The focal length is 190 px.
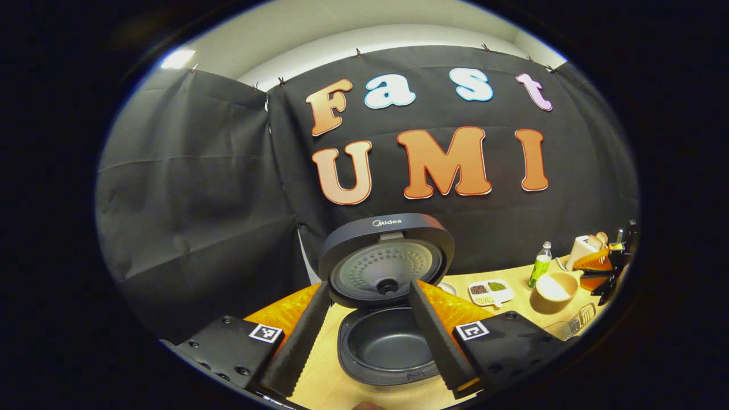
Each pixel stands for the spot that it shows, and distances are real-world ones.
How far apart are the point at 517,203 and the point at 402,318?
0.634 m

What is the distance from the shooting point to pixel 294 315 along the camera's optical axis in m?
0.085

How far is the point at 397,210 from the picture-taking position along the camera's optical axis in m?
0.774

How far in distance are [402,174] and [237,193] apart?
720 millimetres

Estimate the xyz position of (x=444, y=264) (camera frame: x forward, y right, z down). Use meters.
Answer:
(0.297, 0.148, 0.118)

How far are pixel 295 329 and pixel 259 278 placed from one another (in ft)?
2.656

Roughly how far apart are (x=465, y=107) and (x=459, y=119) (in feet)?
0.255

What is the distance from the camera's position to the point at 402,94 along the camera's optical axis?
660mm

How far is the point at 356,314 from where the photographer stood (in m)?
0.346

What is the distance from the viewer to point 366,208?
83.8 cm

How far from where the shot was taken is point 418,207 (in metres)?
0.730

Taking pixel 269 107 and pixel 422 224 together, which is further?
pixel 269 107

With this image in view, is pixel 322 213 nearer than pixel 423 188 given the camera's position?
No

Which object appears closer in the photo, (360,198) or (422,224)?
(422,224)

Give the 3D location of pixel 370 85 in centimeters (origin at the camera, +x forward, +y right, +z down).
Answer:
(70.9, 3.2, -68.4)

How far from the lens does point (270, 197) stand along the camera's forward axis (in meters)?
0.864

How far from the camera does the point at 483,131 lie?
1.811 feet

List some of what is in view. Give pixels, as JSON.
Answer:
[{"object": "empty inner pot", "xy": [388, 347]}]
